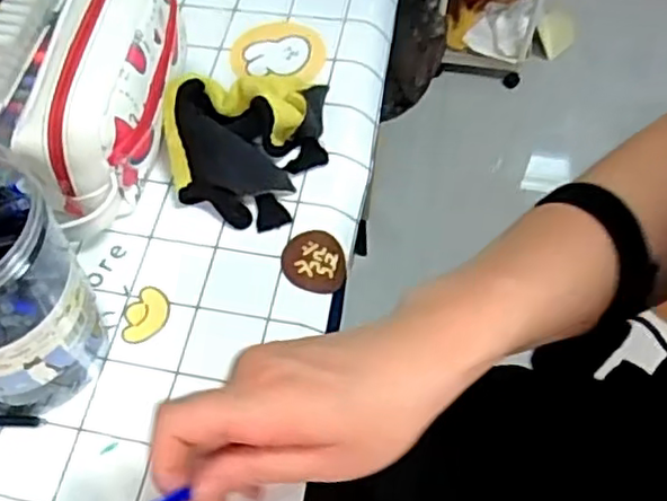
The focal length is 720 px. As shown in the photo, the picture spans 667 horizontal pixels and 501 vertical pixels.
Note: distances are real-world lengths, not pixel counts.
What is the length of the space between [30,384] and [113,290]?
104 millimetres

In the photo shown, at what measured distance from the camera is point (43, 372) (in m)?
0.396

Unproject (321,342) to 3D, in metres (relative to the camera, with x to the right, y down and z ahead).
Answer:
(-0.006, 0.044, 0.342)

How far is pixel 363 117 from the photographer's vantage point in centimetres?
58.2

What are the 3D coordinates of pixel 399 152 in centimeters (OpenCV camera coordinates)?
(14.7, -22.4, 170.2)

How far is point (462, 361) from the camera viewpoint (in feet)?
1.136

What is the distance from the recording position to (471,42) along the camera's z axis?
1600 millimetres

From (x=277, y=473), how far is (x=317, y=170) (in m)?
0.271

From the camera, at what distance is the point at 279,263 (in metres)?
0.496

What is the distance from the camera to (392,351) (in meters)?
0.338

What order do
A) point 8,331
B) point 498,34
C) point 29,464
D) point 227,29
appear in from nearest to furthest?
point 8,331 < point 29,464 < point 227,29 < point 498,34

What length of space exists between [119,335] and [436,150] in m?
1.343

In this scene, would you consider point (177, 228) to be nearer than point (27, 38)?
Yes

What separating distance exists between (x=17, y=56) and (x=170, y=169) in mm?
162

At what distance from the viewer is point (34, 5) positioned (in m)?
0.579

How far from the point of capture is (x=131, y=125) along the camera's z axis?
18.77 inches

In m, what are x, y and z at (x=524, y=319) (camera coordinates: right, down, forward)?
(0.092, 0.034, 0.361)

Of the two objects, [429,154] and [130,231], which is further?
[429,154]

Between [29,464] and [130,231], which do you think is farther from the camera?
[130,231]

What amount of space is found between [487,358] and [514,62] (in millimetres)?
1398

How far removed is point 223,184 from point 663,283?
11.27 inches

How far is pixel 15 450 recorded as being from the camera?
0.417 metres

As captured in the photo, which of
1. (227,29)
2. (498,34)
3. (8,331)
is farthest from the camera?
(498,34)
